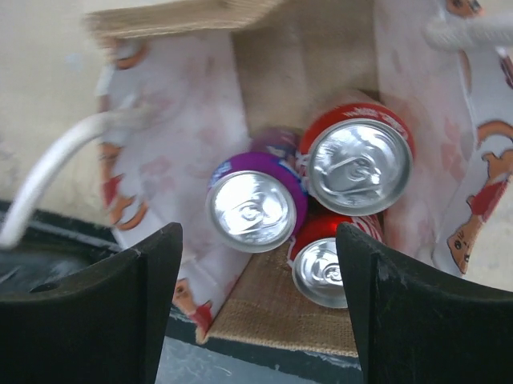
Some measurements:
Is the gripper lined up with the bag at pixel [301, 50] to within 0.02 m? (Y/N)
Answer:
N
Is the red aluminium can at pixel [313, 259] less than 0.1 m from where the fingers end? (Y/N)
Answer:
Y
tcp to the bag at pixel [301, 50] along the approach axis, how far
In m, please. Reply in plain English.
Answer:
0.168 m from the fingertips.
Tell me the distance from the viewpoint to the purple can at pixel [257, 200]. In m, please. Reply in plain English.
Answer:
About 0.184 m.
What lateral offset do the fingertips have to make up to be aligned with the purple can at pixel [257, 200] (m)? Reply in plain English.
Answer:
Estimate: 0.001 m to the left.
